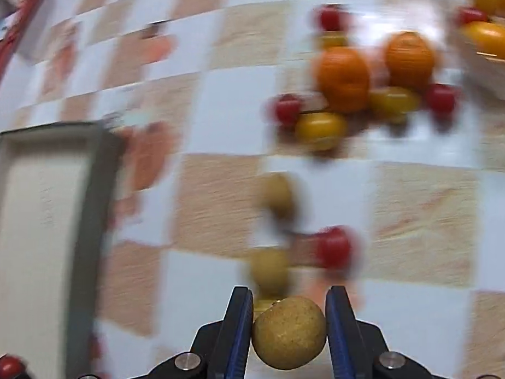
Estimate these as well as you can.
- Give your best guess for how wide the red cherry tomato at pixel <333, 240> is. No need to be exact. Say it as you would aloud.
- Two centimetres
